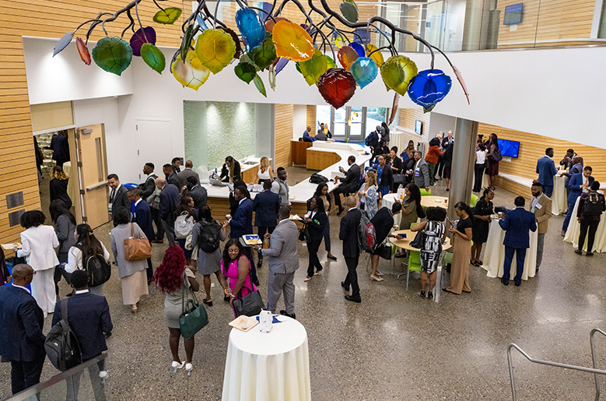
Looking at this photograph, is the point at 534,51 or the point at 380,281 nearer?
the point at 534,51

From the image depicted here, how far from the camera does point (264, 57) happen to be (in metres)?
1.91

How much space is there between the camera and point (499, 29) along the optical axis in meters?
7.42

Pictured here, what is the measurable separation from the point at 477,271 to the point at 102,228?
779 cm

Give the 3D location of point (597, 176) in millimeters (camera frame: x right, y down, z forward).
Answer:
(8594, -703, 13398)

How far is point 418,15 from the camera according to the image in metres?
9.28

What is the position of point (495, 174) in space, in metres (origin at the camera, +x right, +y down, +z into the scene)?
(6.08, -0.83, 14.56)

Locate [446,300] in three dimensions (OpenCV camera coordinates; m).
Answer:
(2.24, 1.56, 7.28)

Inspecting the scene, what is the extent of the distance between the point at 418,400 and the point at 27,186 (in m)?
6.35

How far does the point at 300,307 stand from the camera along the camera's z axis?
6924 mm

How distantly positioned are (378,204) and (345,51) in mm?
9220

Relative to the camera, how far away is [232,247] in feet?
18.9

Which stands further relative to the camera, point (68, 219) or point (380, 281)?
point (380, 281)

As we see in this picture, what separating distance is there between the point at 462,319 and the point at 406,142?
45.9 feet

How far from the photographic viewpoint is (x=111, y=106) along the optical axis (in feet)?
35.0

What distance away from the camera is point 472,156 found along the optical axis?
10050 mm

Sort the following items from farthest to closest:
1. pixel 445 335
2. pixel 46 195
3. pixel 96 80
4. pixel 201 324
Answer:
pixel 46 195 → pixel 96 80 → pixel 445 335 → pixel 201 324

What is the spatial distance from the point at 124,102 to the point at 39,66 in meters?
3.23

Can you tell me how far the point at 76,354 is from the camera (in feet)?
14.2

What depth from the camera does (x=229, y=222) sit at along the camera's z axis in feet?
25.6

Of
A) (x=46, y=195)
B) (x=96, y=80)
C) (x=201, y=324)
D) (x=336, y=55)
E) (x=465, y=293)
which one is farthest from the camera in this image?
(x=46, y=195)

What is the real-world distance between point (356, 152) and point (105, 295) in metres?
11.3

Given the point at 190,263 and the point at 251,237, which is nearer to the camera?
the point at 190,263
